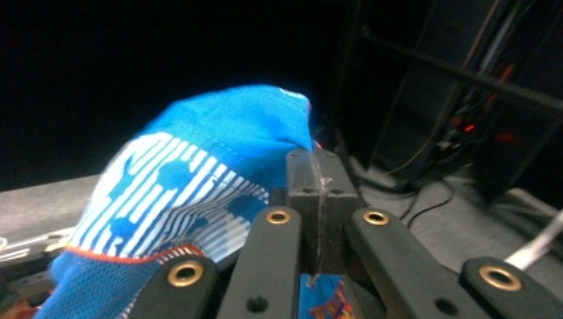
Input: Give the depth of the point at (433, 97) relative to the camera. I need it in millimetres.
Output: 1238 mm
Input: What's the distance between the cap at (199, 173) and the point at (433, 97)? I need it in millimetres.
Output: 1339 mm
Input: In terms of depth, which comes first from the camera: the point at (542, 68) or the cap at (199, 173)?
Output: The cap at (199, 173)
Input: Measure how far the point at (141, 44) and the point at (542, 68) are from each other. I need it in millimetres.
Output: 1821 mm
